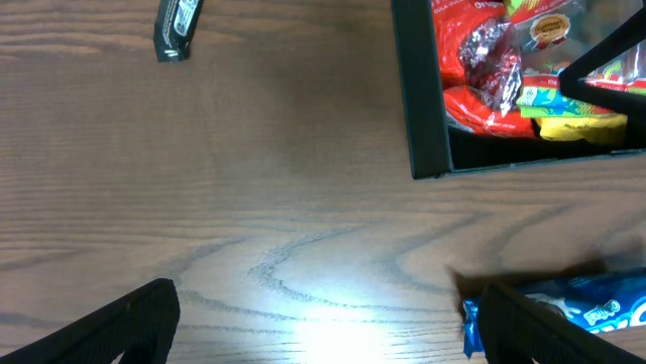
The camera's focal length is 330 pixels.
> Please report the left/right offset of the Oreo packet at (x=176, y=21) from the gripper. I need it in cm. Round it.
left: 13 centimeters
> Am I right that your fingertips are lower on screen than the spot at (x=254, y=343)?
no
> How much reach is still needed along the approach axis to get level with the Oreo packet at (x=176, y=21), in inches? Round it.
9 inches
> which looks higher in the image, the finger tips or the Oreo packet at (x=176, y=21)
the Oreo packet at (x=176, y=21)
